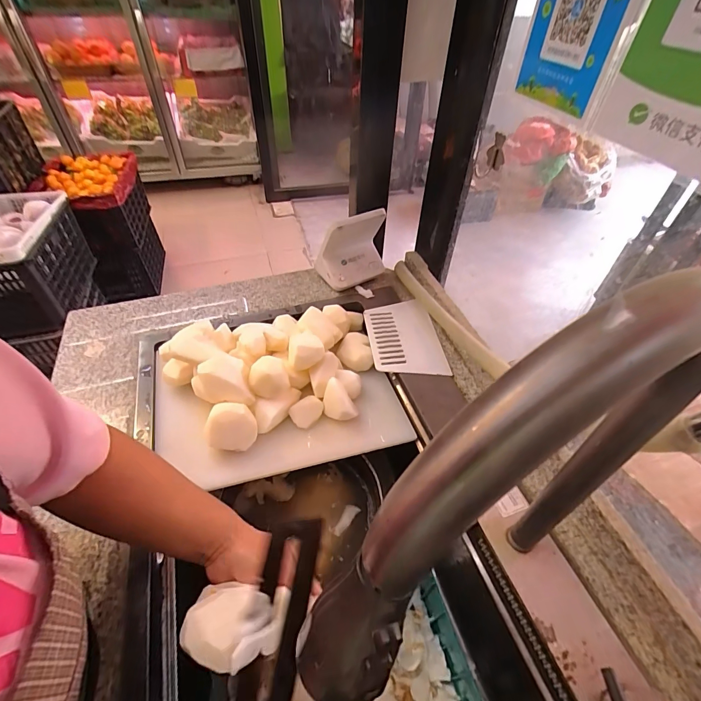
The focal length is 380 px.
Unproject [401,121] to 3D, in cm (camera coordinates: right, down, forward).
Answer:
(34.0, -151.3, 252.0)

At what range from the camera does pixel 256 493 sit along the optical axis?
0.63 metres

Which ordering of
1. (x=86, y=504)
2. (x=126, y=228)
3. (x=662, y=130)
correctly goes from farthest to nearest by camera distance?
1. (x=126, y=228)
2. (x=86, y=504)
3. (x=662, y=130)

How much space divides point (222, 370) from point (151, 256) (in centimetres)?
201.8

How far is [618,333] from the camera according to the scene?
110 millimetres

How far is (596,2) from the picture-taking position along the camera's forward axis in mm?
336

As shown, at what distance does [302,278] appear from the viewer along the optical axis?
820 millimetres

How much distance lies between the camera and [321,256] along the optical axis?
75.2 centimetres

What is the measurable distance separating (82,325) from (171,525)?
501 millimetres

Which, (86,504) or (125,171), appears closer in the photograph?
(86,504)

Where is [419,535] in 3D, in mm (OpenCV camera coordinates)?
(24, 65, 132)

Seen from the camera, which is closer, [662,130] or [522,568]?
[662,130]

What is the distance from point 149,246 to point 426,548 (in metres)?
2.48

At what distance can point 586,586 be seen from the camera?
1.344 feet

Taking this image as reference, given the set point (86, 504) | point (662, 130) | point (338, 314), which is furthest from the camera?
point (338, 314)

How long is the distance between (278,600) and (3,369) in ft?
0.95

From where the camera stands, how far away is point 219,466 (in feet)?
1.75

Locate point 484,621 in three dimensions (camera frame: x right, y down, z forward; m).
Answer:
(0.218, 0.439, 0.605)

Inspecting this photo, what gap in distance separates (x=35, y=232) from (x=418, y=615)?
1.77 metres

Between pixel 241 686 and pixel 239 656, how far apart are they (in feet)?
0.23

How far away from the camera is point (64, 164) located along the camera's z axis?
200.1cm

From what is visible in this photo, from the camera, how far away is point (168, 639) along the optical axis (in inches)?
16.81
